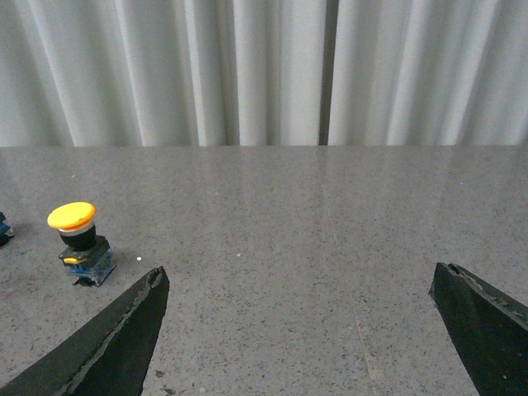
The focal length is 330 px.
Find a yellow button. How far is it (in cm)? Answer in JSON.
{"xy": [72, 216], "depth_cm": 29.1}
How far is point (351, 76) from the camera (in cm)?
60.7
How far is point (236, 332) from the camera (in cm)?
27.5
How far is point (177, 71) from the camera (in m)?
0.646
